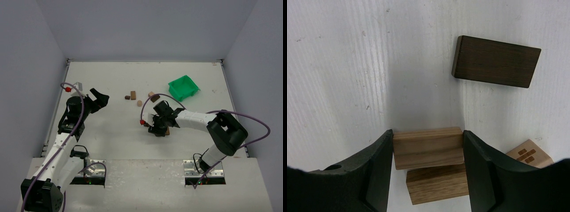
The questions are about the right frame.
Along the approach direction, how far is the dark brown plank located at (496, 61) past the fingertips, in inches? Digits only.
0.9
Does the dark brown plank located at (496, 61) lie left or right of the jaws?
right
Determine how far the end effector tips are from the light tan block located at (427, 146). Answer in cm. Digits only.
1.5
